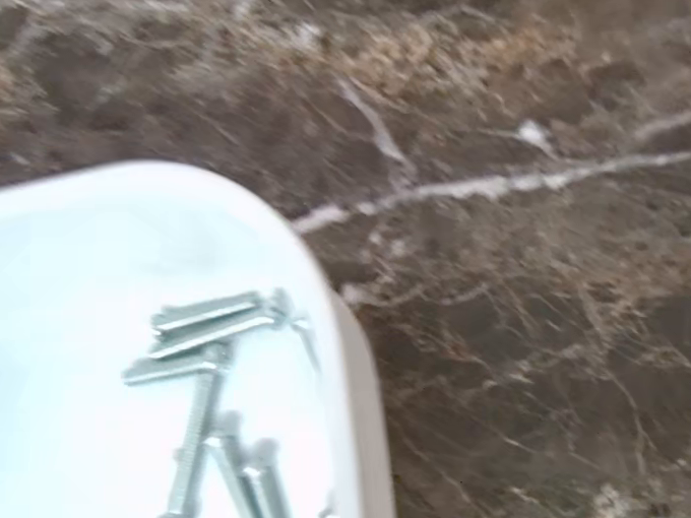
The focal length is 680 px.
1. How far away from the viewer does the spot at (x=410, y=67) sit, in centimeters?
22.3 centimeters
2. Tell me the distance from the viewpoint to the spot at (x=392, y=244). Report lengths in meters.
0.213 meters
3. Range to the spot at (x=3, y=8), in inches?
11.1 inches
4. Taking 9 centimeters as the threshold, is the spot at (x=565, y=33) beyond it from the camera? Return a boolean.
true
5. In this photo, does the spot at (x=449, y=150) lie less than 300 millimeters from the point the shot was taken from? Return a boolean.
true
